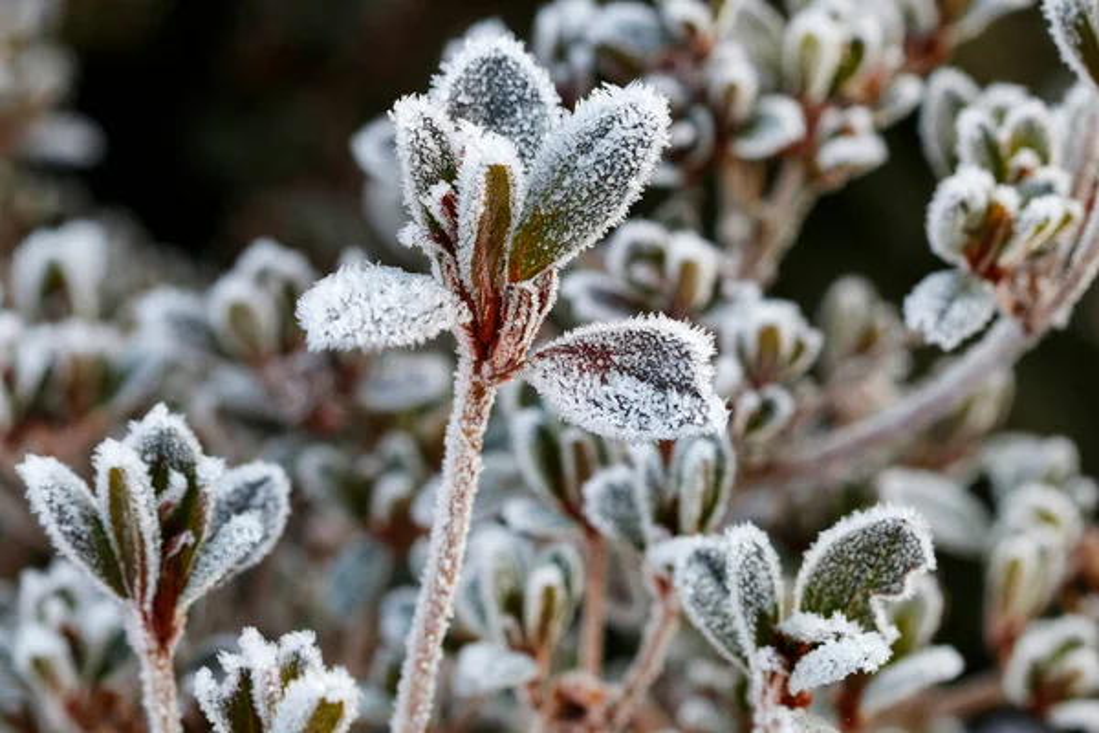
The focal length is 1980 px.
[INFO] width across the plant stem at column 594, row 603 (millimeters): 2
